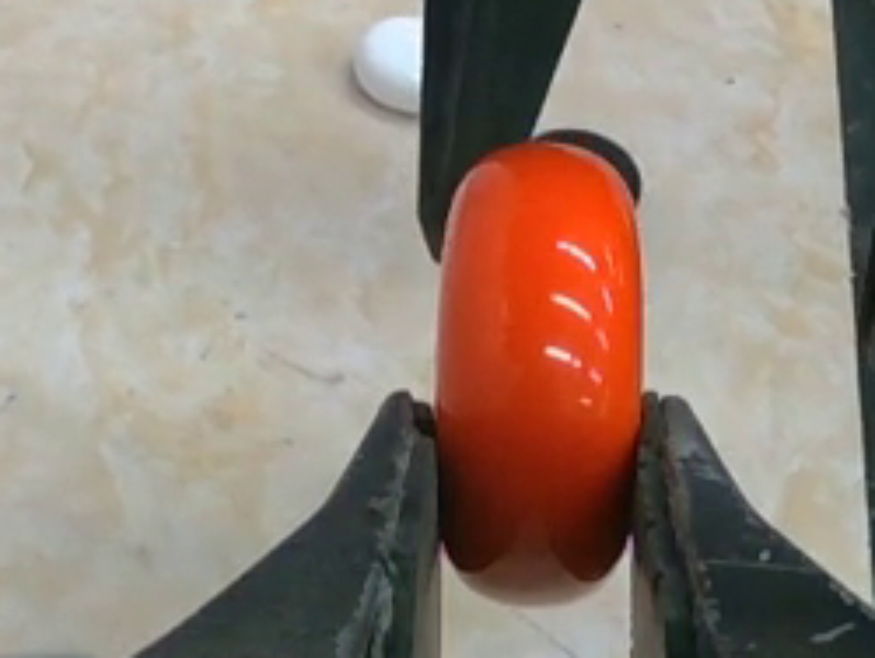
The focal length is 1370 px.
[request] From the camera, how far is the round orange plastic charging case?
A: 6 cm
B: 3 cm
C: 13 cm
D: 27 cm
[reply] C: 13 cm
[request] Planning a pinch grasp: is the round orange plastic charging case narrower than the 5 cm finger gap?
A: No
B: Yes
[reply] B: Yes
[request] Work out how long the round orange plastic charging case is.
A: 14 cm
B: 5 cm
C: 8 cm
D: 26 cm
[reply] B: 5 cm
